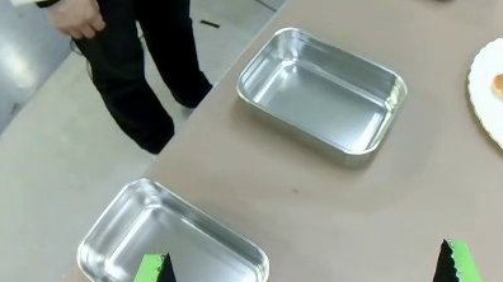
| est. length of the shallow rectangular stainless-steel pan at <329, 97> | 7 in |
